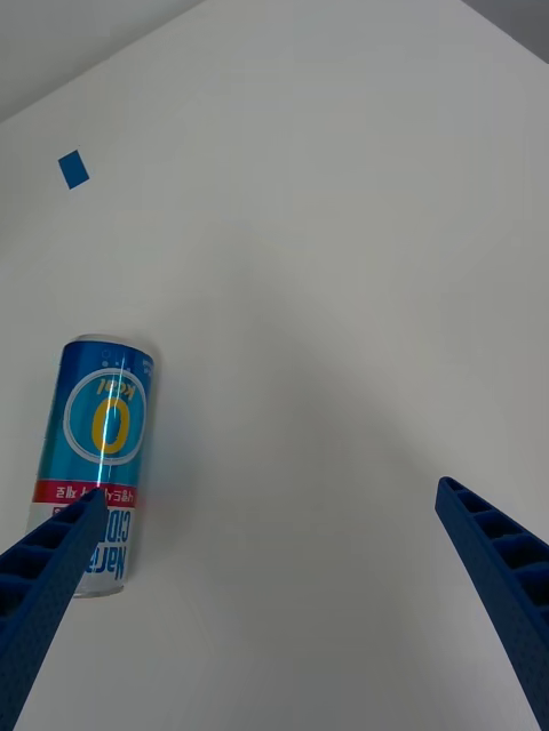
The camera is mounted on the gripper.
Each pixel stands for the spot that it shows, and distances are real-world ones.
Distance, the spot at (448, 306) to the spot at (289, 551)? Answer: 169 mm
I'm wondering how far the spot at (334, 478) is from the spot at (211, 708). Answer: 132 mm
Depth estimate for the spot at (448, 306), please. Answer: 269 mm
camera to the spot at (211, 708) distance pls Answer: 224 mm
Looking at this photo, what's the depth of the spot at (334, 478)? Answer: 250 mm
